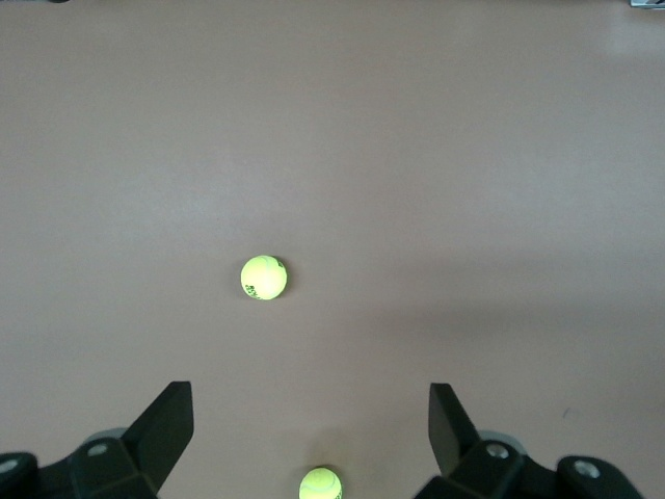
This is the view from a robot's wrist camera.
<question>from the fingertips, is the yellow-green tennis ball at pixel (264, 272) under 260 mm away</question>
<answer>no</answer>
